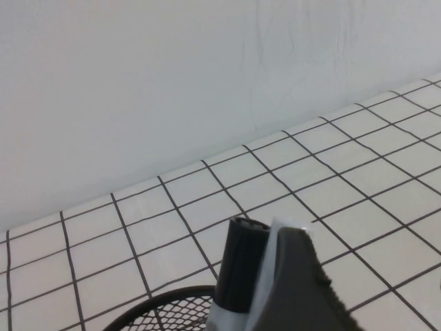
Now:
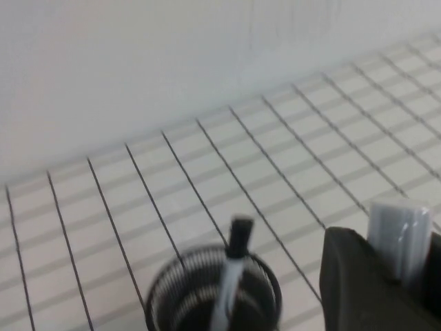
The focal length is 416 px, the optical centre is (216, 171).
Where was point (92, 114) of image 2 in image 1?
[69, 155]
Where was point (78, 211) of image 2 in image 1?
[36, 280]
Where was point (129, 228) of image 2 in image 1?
[100, 301]
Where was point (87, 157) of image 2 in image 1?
[63, 216]
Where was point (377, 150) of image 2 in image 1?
out of view
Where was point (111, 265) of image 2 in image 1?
out of view
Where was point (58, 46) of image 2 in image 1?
[20, 55]
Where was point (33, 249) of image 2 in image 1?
out of view
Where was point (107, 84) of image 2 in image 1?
[87, 113]
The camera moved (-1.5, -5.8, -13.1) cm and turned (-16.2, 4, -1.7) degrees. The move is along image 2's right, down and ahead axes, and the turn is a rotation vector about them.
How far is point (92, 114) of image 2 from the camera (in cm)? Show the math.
Match in image 1: (69, 155)
Lens distortion: small
Without the rotation = (69, 155) rotated by (16.2, -4, 1.7) degrees = (28, 25)
Disparity in y = 25 − 114 = -89 px
Pixels from centre = 25 − 171 = -146 px
Depth = (focal length × move down − pixels from centre × move ahead) / disparity = (416 × (-5.8) − (-146) × (-13.1)) / (-89) = (-2412.8 − 1912.6) / (-89) = -4325.4 / (-89) = 48.6 cm
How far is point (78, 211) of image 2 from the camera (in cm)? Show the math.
Match in image 1: (36, 280)
Lens distortion: small
Without the rotation = (36, 280) rotated by (16.2, -4, 1.7) degrees = (5, 156)
Disparity in x = 5 − 78 = -73 px
Pixels from centre = 5 − 216 = -211 px
Depth = (focal length × move right − pixels from centre × move ahead) / disparity = (416 × (-1.5) − (-211) × (-13.1)) / (-73) = (-624 − 2764.1) / (-73) = -3388.1 / (-73) = 46.4 cm
